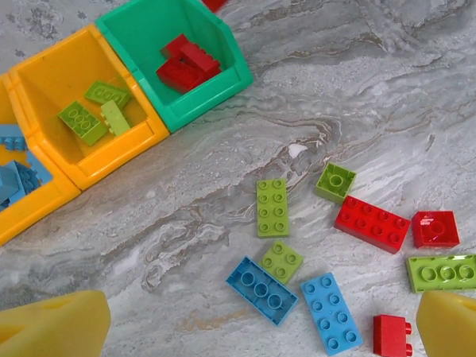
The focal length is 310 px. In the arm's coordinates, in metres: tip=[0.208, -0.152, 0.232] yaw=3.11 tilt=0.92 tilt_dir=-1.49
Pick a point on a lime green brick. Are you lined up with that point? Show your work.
Lime green brick: pixel (280, 261)
Where the gripper would land if lowered vertically: (297, 334)
Error right in the image ≈ -0.012 m
Error up in the image ≈ 0.063 m
Image right, in the arm's axes = (cos(yaw), sin(yaw)) = (cos(3.11), sin(3.11)) = (-1.000, 0.032)
Image up, in the arm's axes = (-sin(yaw), cos(yaw)) = (-0.032, -1.000)
Move = error right × image right + error up × image up = -0.012 × (-1.000, 0.032) + 0.063 × (-0.032, -1.000) = (0.010, -0.063) m
Goal = tip + move = (0.208, -0.152) + (0.010, -0.063) = (0.218, -0.215) m
Length of the move = √(0.010² + (-0.063)²) = 0.064 m
Lined up (within 0.02 m)? 0.064 ≥ 0.02, so no
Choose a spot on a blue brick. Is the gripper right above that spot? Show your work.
Blue brick: pixel (268, 296)
Where the gripper would land if lowered vertically: (297, 334)
Error right in the image ≈ -0.025 m
Error up in the image ≈ 0.032 m
Image right, in the arm's axes = (cos(yaw), sin(yaw)) = (cos(3.11), sin(3.11)) = (-1.000, 0.032)
Image up, in the arm's axes = (-sin(yaw), cos(yaw)) = (-0.032, -1.000)
Move = error right × image right + error up × image up = -0.025 × (-1.000, 0.032) + 0.032 × (-0.032, -1.000) = (0.024, -0.033) m
Goal = tip + move = (0.208, -0.152) + (0.024, -0.033) = (0.232, -0.185) m
Length of the move = √(0.024² + (-0.033)²) = 0.041 m
Lined up (within 0.02 m)? 0.041 ≥ 0.02, so no
